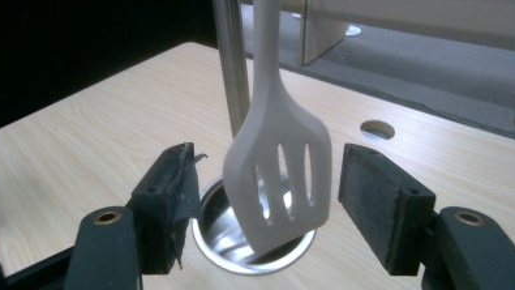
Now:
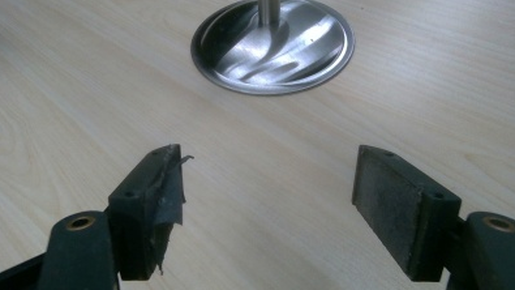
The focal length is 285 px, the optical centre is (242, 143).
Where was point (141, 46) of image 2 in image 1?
hidden
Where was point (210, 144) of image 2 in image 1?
out of view
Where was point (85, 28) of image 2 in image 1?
[109, 189]
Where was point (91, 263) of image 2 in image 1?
on the gripper
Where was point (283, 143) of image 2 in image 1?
out of view
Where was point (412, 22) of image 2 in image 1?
hidden
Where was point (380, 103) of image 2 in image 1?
[332, 288]
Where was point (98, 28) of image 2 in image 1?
[119, 190]
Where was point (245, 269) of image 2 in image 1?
out of view
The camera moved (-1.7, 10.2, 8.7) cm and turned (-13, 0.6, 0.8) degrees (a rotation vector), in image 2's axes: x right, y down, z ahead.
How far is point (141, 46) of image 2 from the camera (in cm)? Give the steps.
Same point in image 1: hidden, so can't triangulate
Estimated depth ~ 27.7 cm
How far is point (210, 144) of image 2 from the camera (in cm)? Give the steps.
Same point in image 1: out of view, so can't triangulate
Estimated depth ~ 20.3 cm
